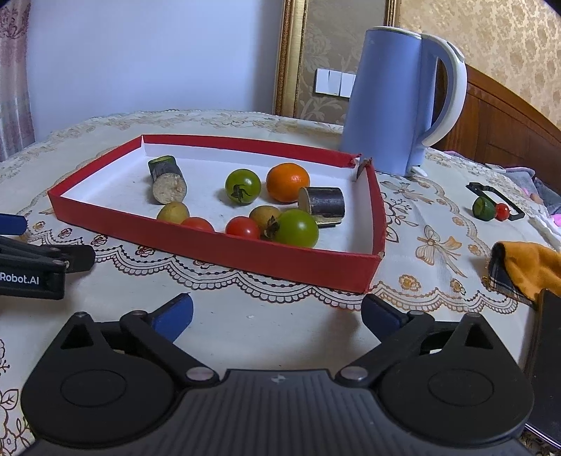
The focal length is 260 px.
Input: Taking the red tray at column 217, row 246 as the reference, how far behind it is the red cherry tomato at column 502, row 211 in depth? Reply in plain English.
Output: by 117 mm
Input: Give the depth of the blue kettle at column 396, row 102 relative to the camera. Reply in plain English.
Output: Depth: 315 mm.
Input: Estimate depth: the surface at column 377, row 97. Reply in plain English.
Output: Around 327 mm.
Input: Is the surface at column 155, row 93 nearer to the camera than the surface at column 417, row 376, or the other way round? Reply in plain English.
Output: The surface at column 417, row 376 sits closer.
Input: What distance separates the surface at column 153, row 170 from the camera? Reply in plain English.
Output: 251 mm or so.
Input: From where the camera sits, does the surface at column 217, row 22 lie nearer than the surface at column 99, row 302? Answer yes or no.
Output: no
